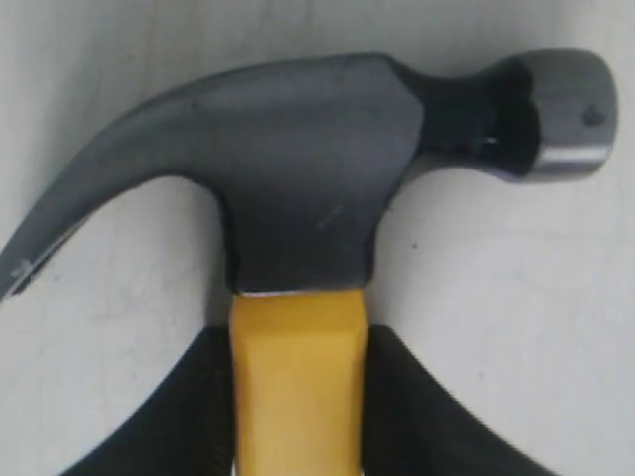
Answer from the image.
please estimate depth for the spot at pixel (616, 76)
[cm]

11.3 cm

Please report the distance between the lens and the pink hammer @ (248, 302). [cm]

not in view

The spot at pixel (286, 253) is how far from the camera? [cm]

9.2 cm

